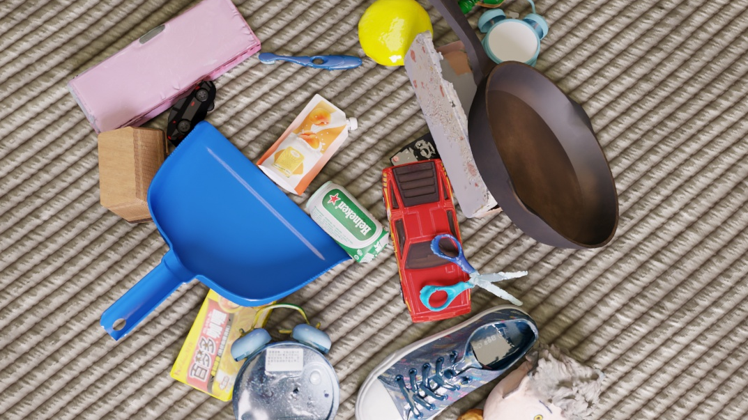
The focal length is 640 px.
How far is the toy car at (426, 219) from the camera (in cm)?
75.5
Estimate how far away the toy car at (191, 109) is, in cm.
79.0
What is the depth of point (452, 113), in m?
0.708
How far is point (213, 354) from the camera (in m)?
0.741
